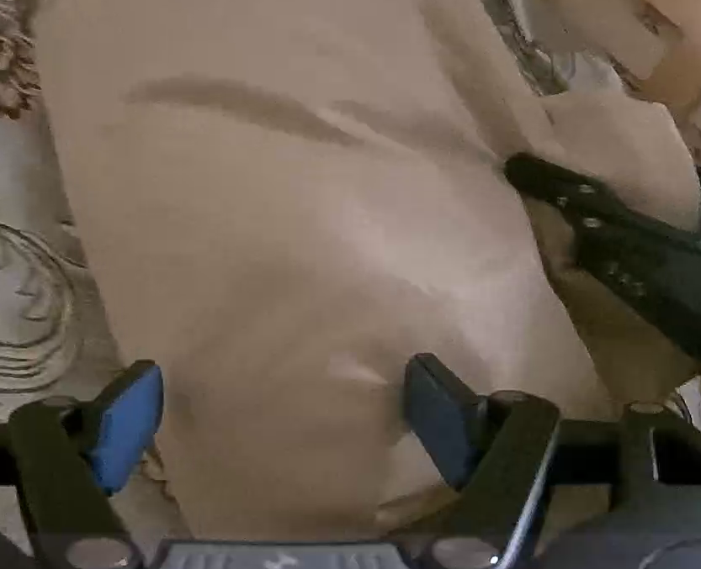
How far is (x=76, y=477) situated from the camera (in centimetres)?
7.5

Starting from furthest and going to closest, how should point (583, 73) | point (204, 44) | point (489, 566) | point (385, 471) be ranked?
point (583, 73)
point (204, 44)
point (385, 471)
point (489, 566)

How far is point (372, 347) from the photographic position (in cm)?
15.3

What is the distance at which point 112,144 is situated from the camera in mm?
182

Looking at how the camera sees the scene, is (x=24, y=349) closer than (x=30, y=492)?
No

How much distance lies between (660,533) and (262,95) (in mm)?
164

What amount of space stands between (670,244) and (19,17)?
1.109 feet

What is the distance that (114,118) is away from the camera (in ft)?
0.61

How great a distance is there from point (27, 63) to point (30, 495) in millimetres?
286

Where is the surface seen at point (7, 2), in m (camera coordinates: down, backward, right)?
(-0.154, -0.283, -0.188)

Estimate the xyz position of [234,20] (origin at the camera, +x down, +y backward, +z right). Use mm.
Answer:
(-90, -198, -39)

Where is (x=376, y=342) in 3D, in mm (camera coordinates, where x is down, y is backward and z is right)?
(14, -154, 7)

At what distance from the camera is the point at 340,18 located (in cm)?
21.4

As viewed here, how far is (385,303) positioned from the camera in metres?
0.16

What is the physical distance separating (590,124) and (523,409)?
8.37 inches

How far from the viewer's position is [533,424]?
0.314ft

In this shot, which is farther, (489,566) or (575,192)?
(575,192)

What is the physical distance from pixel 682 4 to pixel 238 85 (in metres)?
0.46

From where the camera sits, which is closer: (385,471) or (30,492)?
(30,492)

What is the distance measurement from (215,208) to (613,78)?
0.37 m

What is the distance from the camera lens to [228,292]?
161mm

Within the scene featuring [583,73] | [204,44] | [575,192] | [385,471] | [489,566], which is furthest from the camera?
[583,73]

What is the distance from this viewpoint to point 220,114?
184 millimetres
